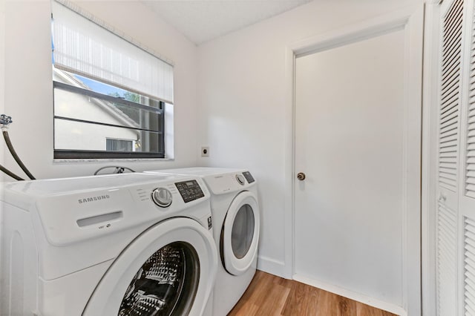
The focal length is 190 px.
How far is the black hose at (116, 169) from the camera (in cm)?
133.0
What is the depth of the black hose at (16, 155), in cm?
86.4
